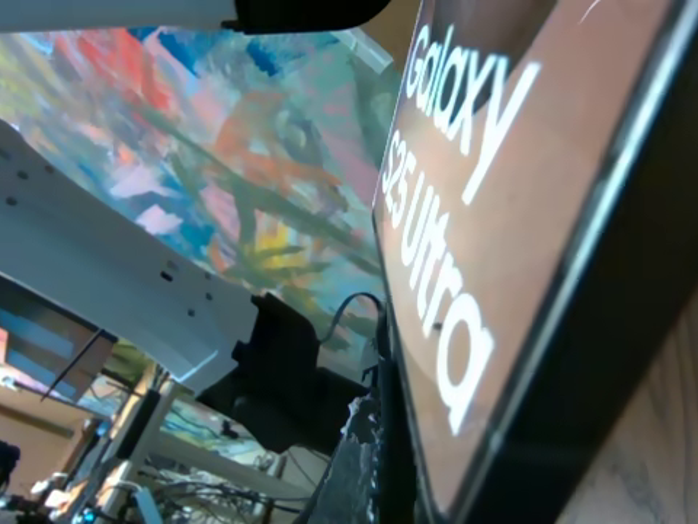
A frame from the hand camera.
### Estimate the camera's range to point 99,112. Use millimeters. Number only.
1078

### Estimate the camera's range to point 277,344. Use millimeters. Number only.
345

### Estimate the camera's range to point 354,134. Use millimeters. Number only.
902

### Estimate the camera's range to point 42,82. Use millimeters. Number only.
1054

